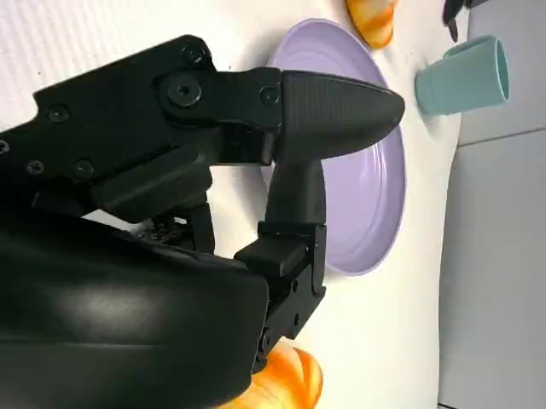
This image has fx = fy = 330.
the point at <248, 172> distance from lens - 0.219 meters
